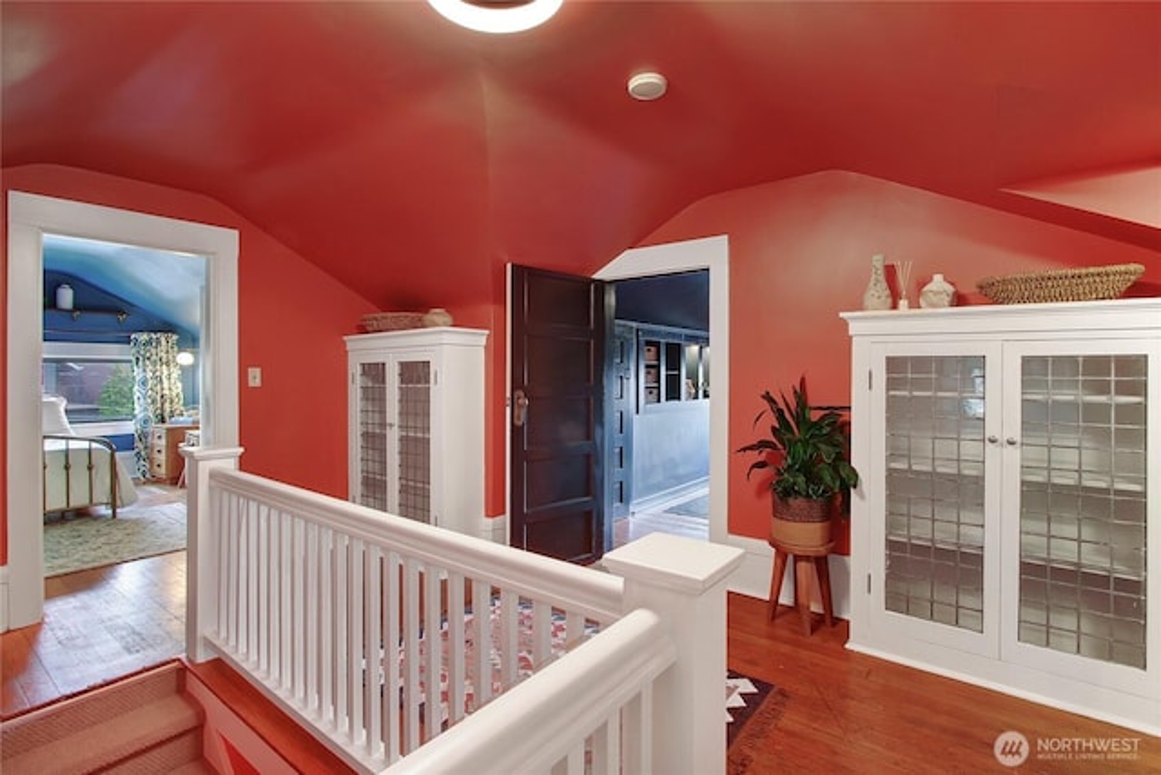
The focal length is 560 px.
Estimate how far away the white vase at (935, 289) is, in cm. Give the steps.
Endpoints: (919, 291), (955, 291)
True size ≈ 15.2 cm
Size in the image = 955 − 919 = 36 px
Distance from the camera = focal length × true size / size in the image = 560 × 15.2 / 36 = 236.4 cm
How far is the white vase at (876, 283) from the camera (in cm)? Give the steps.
Endpoints: (877, 254), (877, 311)
True size ≈ 25.5 cm
Size in the image = 311 − 254 = 57 px
Distance from the camera = focal length × true size / size in the image = 560 × 25.5 / 57 = 250.5 cm
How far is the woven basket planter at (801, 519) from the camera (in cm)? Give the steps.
Endpoints: (770, 522), (833, 522)
True size ≈ 28.6 cm
Size in the image = 833 − 770 = 63 px
Distance from the camera = focal length × true size / size in the image = 560 × 28.6 / 63 = 254.2 cm
